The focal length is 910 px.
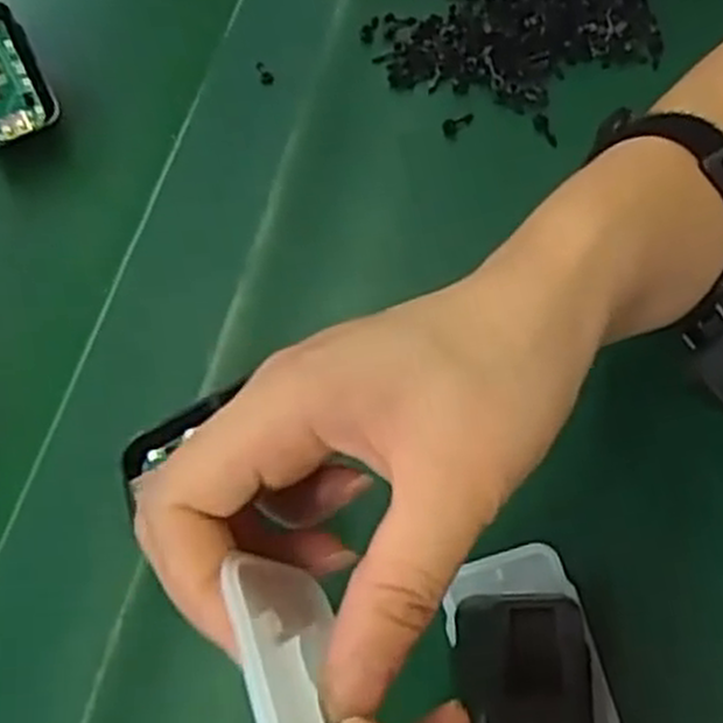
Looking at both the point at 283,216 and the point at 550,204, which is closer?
the point at 550,204

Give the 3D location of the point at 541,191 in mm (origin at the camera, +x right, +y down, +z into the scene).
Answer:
(84, -79, 414)

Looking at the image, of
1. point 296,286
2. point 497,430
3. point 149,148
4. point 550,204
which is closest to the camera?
point 497,430

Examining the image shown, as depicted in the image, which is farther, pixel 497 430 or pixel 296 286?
pixel 296 286

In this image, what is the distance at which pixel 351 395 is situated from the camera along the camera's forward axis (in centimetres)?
21.1

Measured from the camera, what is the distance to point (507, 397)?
0.215 meters

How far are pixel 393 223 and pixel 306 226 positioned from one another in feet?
0.130

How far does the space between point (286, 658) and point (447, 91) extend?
0.301 metres

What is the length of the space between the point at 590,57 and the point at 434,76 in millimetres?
80

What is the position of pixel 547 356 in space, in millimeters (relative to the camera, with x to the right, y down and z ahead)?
(45, -1, 219)

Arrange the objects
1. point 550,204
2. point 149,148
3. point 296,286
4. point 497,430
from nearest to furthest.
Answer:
point 497,430 < point 550,204 < point 296,286 < point 149,148

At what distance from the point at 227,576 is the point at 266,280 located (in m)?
0.196

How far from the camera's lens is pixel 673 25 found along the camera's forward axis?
535 mm

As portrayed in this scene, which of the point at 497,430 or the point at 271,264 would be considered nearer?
the point at 497,430

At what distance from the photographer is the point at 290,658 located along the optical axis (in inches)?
8.16

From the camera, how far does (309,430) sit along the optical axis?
211 mm

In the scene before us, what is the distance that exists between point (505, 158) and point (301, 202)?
9.8 centimetres

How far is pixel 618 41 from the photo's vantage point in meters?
0.436

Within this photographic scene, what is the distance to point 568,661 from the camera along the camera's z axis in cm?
28.1

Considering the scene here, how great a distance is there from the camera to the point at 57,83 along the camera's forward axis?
0.433 m

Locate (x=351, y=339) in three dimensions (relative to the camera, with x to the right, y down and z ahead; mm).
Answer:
(-2, -5, 217)

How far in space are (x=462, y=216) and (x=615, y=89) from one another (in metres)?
0.103

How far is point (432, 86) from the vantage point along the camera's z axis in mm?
433
